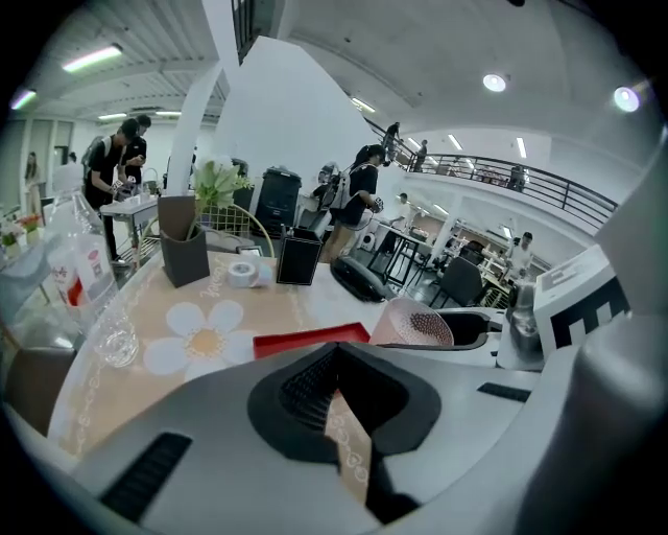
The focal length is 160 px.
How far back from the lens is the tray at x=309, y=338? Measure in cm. Somewhere near 24.3 centimeters.
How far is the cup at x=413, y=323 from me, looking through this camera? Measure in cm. It's 16.1 centimeters away.
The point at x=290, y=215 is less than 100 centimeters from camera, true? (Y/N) N
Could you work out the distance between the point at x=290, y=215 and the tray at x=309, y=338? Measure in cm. Somewhere around 237.8 centimeters.
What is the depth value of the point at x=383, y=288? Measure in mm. It's 415 millimeters away.
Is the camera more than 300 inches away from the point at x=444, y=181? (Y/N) N
